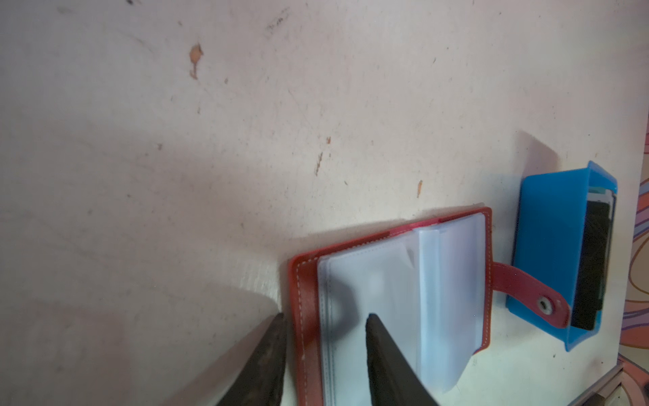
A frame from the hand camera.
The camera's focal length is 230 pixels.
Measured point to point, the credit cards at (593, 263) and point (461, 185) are 13.1 cm apart.
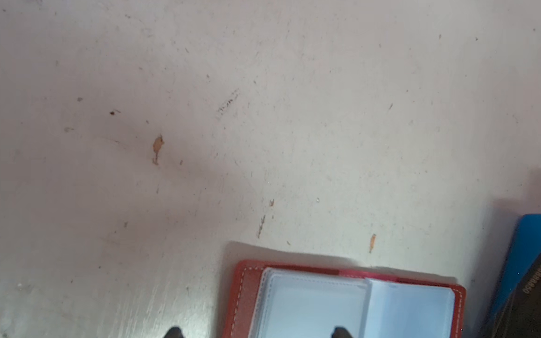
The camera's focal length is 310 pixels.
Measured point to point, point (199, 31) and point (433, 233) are 17.1 cm apart.
